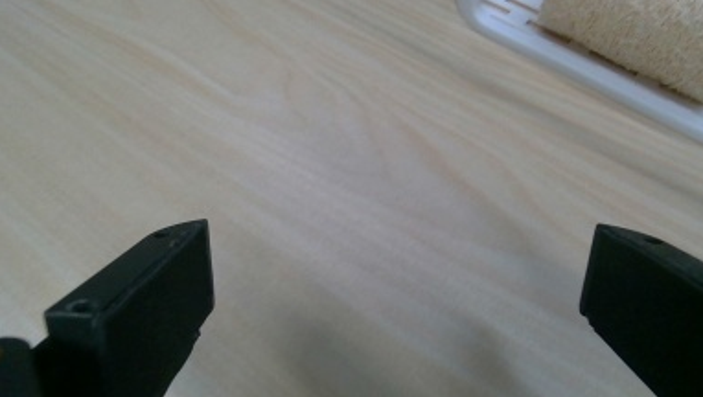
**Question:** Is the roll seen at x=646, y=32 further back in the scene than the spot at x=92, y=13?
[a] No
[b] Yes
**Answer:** a

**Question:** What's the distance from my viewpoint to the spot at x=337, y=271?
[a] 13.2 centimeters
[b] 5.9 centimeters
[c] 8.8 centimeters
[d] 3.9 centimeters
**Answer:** a

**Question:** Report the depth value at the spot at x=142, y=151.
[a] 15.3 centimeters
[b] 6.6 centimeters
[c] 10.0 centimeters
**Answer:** a

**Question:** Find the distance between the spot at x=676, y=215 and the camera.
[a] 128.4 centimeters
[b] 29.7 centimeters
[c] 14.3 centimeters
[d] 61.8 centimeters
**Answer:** c

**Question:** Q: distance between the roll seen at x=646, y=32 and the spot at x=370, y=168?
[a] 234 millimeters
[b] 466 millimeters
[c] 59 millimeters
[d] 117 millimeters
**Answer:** d

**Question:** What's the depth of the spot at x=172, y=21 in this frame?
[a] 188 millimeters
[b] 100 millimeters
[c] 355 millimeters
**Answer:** a

